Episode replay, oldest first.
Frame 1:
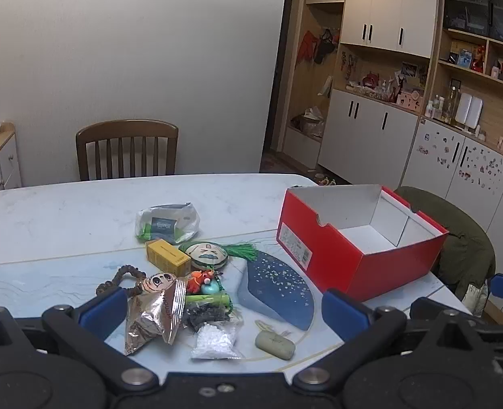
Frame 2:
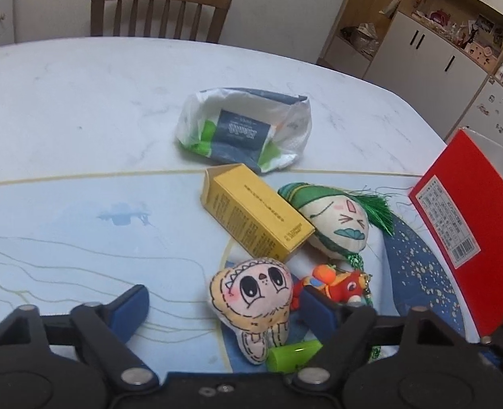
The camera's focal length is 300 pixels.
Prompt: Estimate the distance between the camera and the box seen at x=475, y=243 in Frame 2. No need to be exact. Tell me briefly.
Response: 24cm.

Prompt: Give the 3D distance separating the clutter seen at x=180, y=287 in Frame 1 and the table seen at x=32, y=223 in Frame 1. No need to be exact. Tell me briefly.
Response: That's roughly 39cm.

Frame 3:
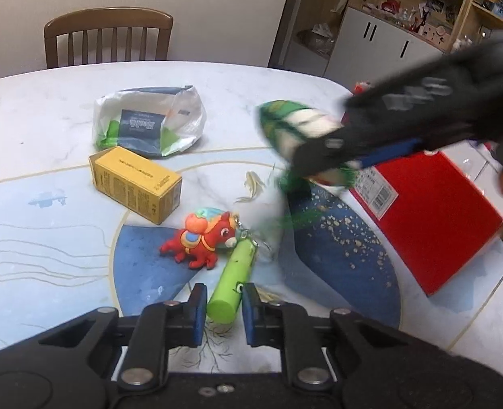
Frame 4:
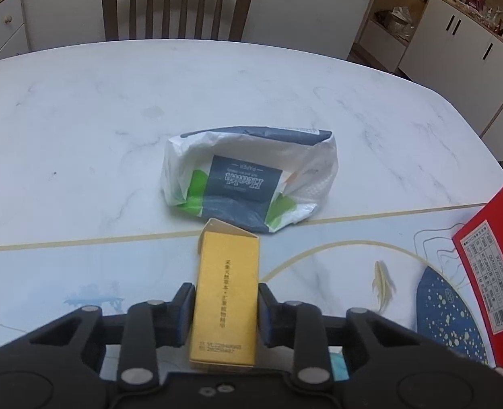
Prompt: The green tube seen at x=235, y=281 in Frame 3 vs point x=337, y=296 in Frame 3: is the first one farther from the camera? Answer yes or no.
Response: No.

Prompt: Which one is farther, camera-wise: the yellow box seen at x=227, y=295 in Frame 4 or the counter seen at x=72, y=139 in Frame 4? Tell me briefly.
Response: Probably the counter.

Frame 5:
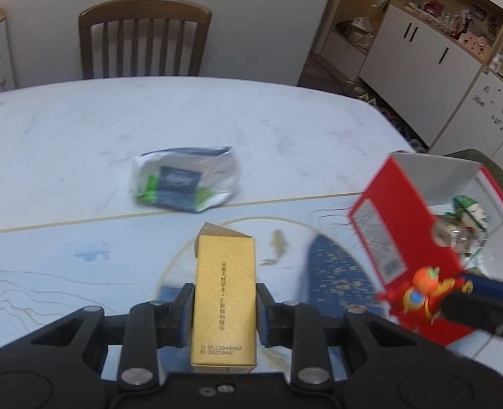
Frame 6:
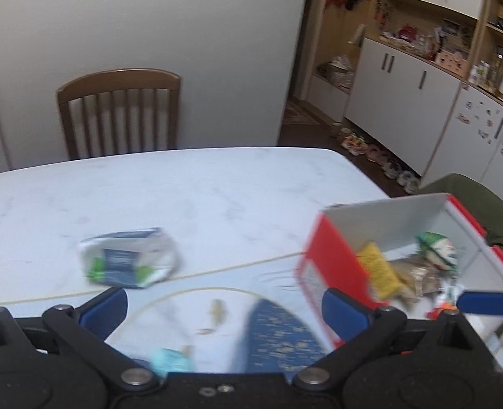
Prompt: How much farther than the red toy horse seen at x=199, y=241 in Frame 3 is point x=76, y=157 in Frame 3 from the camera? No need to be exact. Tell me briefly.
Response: Around 6cm deeper.

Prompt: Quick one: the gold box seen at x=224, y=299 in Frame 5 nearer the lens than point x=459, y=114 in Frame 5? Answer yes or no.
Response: Yes.

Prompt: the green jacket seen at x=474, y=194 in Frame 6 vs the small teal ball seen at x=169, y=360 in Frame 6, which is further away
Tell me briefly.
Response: The green jacket is further.

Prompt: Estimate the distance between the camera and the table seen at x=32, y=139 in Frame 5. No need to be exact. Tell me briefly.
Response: Somewhere near 33cm.

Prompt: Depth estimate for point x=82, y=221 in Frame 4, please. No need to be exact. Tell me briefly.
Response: Estimated at 18cm.

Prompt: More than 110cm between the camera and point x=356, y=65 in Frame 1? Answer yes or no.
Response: Yes.

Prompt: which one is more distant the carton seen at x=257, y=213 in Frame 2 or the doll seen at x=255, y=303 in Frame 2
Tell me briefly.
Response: the carton

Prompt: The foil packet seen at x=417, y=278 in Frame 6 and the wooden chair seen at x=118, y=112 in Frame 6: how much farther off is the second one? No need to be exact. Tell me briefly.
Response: About 67cm further away.

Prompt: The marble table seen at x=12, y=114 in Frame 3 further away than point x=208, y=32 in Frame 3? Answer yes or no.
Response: No.

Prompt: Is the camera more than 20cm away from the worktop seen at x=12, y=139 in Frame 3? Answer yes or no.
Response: Yes.

